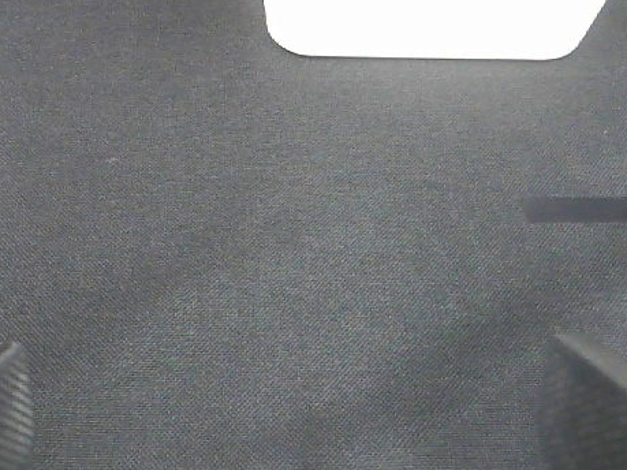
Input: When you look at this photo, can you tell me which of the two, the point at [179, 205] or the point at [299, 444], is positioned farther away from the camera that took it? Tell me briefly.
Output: I'd go with the point at [179, 205].
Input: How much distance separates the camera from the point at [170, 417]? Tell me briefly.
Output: It's 0.325 m away.
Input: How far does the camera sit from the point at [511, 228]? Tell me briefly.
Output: 0.387 m, roughly.
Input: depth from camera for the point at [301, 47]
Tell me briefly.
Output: That's 0.444 m.
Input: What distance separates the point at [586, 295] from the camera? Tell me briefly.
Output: Maybe 0.368 m.
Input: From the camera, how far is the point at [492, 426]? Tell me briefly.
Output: Roughly 0.330 m.
